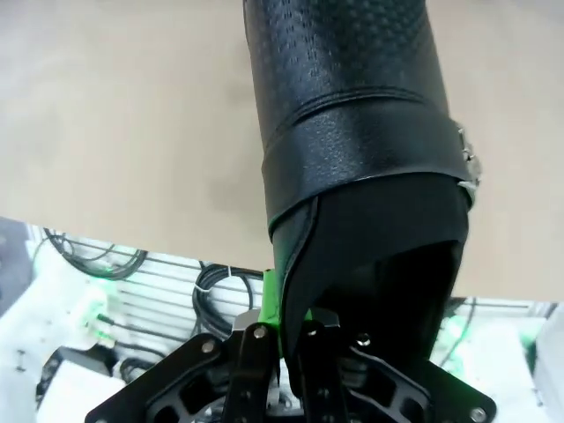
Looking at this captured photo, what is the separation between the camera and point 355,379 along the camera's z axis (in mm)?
94

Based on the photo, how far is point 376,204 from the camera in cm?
7.7

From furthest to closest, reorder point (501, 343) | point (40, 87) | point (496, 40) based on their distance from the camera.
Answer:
point (501, 343) > point (40, 87) > point (496, 40)

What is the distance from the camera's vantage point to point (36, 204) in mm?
304

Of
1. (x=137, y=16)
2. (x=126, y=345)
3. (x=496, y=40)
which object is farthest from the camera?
(x=126, y=345)

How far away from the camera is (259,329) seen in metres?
0.107

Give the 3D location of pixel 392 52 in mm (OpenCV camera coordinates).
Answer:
(32, -49, 82)

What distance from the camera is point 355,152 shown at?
0.257ft

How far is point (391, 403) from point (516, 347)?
21.45 inches

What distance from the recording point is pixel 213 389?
0.315 feet

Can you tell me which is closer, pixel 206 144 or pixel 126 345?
pixel 206 144

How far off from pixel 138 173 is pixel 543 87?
0.370 metres

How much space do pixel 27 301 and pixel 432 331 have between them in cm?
59.7

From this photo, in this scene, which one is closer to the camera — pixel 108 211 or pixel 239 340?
pixel 239 340

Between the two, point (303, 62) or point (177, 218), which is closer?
point (303, 62)

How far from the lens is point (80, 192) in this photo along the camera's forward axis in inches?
11.34

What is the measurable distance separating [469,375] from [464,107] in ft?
1.443

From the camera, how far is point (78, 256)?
50.3 centimetres

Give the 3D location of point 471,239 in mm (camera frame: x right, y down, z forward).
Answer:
(174, 18, 262)

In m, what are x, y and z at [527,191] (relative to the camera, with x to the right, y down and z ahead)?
(0.224, -0.026, 0.234)

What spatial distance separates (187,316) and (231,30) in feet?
1.558

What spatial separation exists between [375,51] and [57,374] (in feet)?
3.406

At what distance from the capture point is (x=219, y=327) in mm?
520
